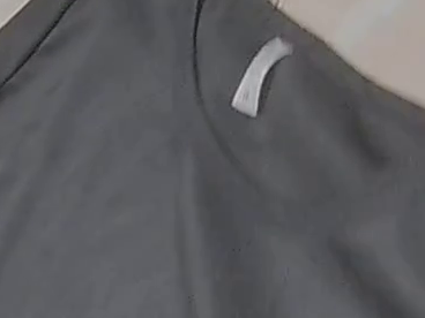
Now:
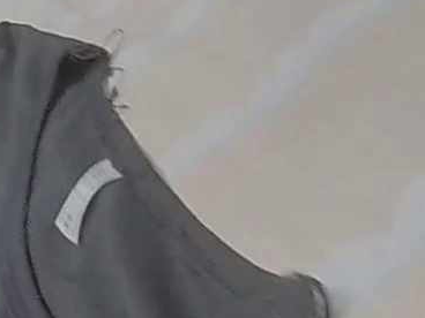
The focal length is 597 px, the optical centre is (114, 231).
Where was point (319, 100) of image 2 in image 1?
out of view
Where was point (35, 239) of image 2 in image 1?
[215, 114]
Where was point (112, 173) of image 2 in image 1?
[284, 49]
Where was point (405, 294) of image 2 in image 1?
out of view
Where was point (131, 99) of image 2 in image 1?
out of view
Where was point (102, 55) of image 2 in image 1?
out of view
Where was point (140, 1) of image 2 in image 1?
out of view
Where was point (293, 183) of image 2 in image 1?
out of view
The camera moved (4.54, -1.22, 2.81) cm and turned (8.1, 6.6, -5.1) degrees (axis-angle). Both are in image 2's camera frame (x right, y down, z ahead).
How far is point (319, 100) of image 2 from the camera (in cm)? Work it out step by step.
In image 1: out of view, so can't triangulate
Estimated depth ≈ 17.3 cm
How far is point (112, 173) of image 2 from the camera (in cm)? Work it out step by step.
In image 1: (284, 49)
Lens distortion: too large to triangulate
Estimated depth ≈ 20.0 cm
